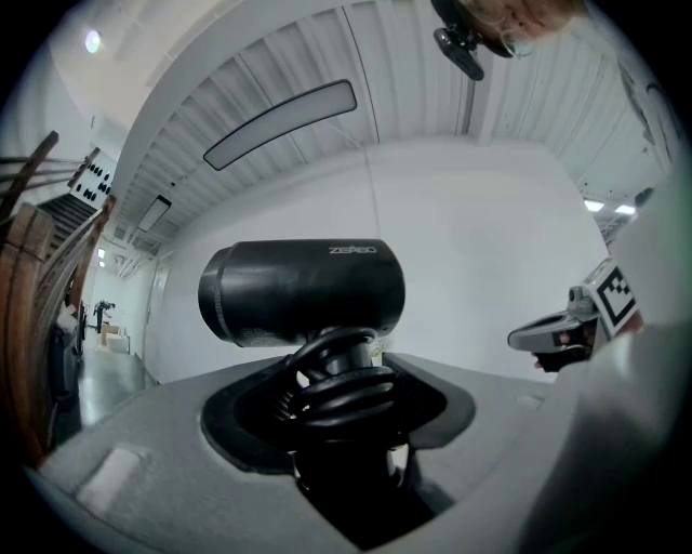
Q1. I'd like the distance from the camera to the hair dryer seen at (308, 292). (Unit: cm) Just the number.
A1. 9.9

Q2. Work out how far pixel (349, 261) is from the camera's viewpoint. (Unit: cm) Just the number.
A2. 10.8

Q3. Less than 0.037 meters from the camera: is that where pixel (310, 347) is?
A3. No

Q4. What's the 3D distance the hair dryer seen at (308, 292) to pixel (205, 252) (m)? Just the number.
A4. 2.220

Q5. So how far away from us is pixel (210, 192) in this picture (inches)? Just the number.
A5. 64.3

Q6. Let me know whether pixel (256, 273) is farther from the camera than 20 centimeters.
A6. No

